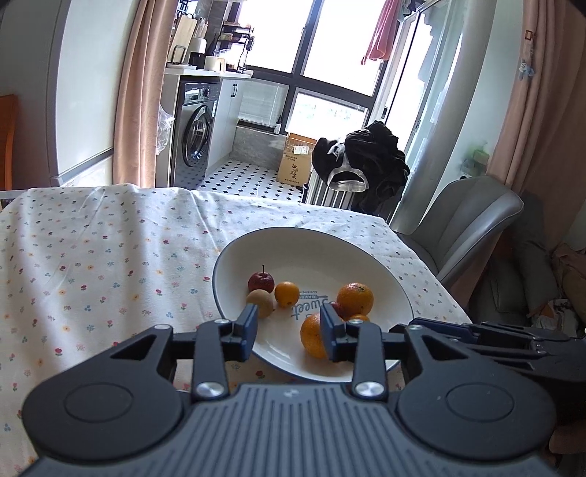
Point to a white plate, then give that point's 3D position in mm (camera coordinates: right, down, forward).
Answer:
(311, 234), at (27, -13, 343)

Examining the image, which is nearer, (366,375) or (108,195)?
(366,375)

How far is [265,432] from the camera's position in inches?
1.78

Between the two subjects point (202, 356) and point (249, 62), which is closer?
point (202, 356)

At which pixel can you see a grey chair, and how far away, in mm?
(468, 220), 946 mm

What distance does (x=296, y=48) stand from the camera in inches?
86.31

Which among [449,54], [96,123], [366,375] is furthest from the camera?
[449,54]

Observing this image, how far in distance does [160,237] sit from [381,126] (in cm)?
113.9

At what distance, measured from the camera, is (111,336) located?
0.192 metres

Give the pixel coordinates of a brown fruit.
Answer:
(260, 303)

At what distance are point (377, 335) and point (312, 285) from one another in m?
0.222

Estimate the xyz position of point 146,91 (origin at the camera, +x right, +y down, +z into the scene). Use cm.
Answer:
(-60.4, -64.4, 89.7)

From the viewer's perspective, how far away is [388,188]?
1.122m

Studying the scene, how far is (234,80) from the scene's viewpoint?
2.014 m

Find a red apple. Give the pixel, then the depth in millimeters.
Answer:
(260,281), 272 millimeters

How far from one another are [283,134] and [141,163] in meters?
1.835

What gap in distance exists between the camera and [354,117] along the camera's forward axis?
251.4cm

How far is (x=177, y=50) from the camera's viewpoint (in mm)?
1195

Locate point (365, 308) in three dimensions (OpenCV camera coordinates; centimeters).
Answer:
(7.9, 6.6, 27.1)

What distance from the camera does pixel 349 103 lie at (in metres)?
2.407

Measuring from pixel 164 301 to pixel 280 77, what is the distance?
2.728 metres
